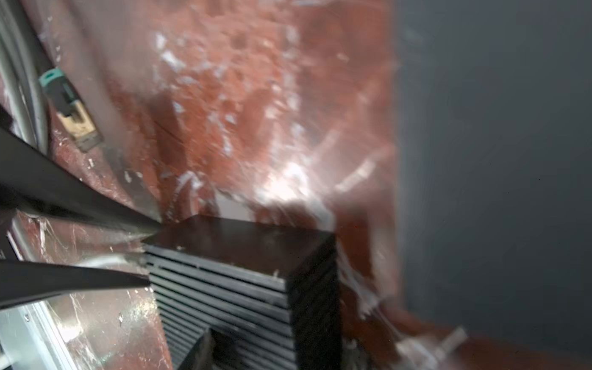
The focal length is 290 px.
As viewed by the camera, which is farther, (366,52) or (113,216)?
(113,216)

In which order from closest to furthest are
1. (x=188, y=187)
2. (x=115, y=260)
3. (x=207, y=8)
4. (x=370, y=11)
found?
(x=370, y=11)
(x=207, y=8)
(x=188, y=187)
(x=115, y=260)

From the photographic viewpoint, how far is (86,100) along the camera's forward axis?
0.511ft

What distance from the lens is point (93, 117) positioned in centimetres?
15.5

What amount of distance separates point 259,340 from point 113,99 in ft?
0.430

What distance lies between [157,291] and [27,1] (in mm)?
196

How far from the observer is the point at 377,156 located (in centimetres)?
7.9

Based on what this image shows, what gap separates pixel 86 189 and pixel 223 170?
5.8 cm

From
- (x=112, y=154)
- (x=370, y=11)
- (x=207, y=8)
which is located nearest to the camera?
(x=370, y=11)

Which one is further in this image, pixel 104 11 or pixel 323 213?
pixel 104 11

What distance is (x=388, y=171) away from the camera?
78 millimetres

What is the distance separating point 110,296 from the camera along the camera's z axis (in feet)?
0.662

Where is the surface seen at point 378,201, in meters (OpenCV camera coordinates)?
(0.022, 0.004, 0.081)

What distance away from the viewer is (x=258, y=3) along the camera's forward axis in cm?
8.6

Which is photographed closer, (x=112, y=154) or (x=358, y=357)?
(x=358, y=357)

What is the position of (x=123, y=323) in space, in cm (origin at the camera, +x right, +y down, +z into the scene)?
(-12.6, 9.4, 19.9)

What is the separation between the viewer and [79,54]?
0.148m

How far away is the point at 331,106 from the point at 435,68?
39mm

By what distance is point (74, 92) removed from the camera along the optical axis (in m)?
0.137

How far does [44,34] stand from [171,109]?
4.91 inches

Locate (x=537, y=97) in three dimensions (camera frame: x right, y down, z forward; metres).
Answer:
(0.032, -0.011, 0.040)

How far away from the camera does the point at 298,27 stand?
0.082 meters

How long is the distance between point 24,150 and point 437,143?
0.441 feet
